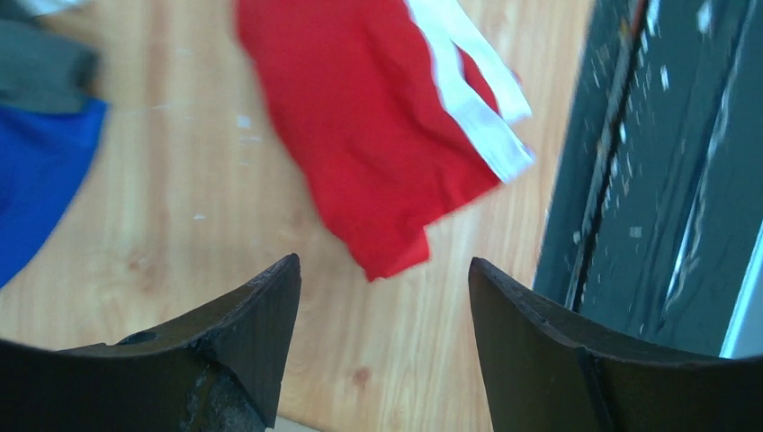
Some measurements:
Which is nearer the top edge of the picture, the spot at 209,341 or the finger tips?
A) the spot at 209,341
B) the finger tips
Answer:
B)
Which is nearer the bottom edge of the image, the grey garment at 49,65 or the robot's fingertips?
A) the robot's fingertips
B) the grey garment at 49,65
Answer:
A)
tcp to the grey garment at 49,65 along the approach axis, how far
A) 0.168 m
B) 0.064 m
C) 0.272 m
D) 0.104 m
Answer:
D)
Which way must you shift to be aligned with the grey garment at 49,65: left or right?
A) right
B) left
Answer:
B)
